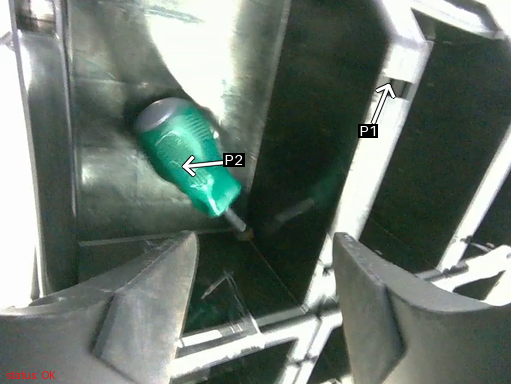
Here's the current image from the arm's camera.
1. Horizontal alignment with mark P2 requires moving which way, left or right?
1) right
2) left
2
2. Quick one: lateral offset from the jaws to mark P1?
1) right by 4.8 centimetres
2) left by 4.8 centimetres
1
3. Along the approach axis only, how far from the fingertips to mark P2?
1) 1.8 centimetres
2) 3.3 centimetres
2
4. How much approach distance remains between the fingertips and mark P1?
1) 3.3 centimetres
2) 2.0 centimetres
1
